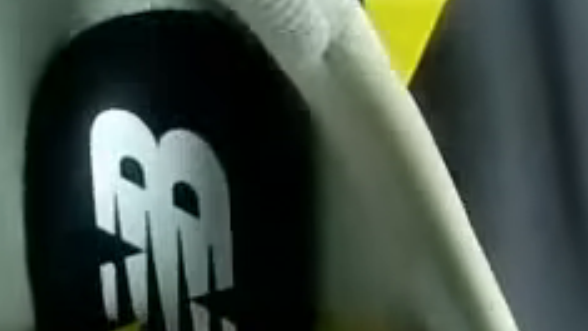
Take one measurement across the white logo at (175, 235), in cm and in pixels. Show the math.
Actual size ≈ 2.3 cm
Edge pixels: (120, 239), (227, 233)
Size in the image = √((227 - 120)² + (239 - 233)²) = 107 px
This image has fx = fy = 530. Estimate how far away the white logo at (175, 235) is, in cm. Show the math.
Depth = focal length · actual size / size in the image = 530 · 2.3 / 107 = 11.4 cm
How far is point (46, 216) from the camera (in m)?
0.11
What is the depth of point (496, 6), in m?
0.14
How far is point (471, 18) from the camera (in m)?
0.14
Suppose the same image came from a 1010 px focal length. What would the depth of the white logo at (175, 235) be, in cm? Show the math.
Depth = focal length · actual size / size in the image = 1010 · 2.3 / 107 = 21.7 cm
